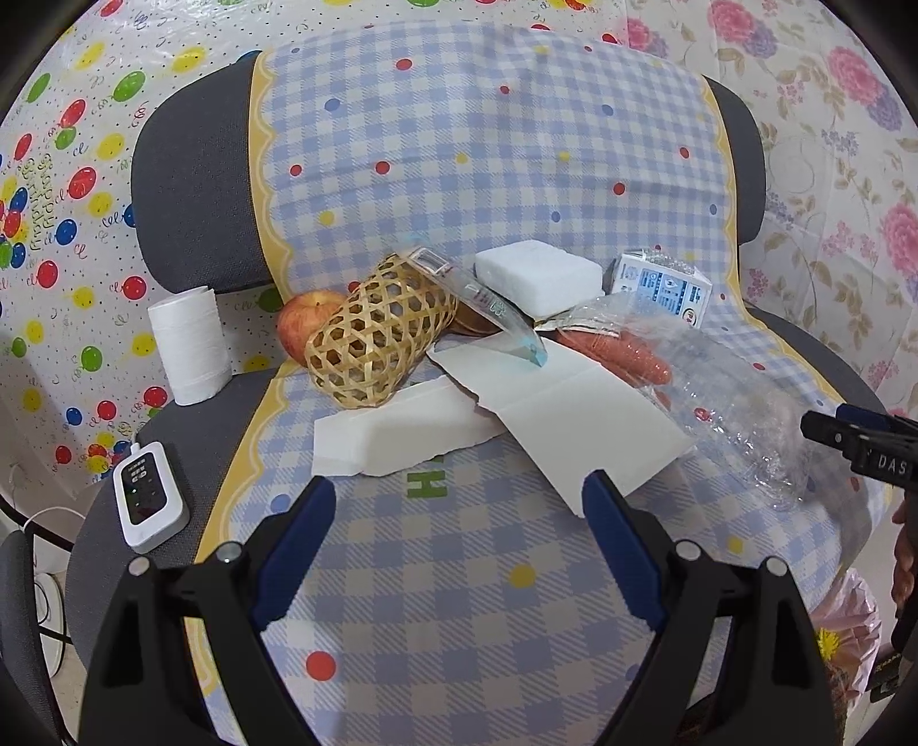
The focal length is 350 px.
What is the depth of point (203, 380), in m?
0.278
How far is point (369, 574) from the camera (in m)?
0.154
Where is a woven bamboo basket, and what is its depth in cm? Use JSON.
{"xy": [358, 358], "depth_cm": 21.7}
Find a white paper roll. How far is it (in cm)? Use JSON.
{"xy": [186, 319], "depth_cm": 24.7}
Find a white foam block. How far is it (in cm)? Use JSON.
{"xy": [546, 280], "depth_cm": 26.6}
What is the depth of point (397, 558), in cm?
16.1
